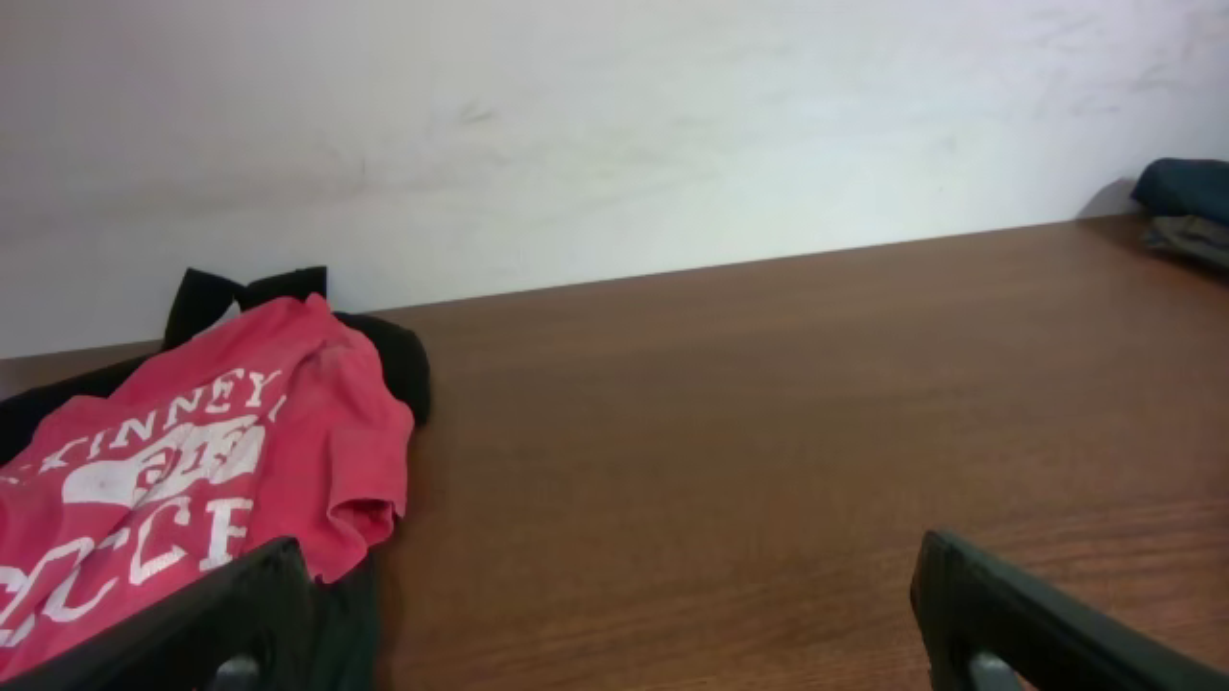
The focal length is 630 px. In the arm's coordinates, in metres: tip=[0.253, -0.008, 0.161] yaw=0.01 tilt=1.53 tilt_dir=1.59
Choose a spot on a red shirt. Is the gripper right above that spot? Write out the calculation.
Red shirt: at (173, 478)
Going straight down, the gripper lands: below the image
Error right in the image ≈ -0.255 m
Error up in the image ≈ 0.196 m
Image right, in the arm's axes = (cos(yaw), sin(yaw)) = (cos(0.01), sin(0.01)) = (1.000, 0.010)
Image up, in the arm's axes = (-sin(yaw), cos(yaw)) = (-0.010, 1.000)
Move = error right · image right + error up · image up = -0.255 · (1.000, 0.010) + 0.196 · (-0.010, 1.000) = (-0.257, 0.193) m
New position = tip + move = (0.253, -0.008) + (-0.257, 0.193) = (-0.004, 0.185) m
Length of the move = √((-0.257)² + 0.193²) = 0.321 m
Lined up (within 0.02 m)? 0.321 ≥ 0.02, so no
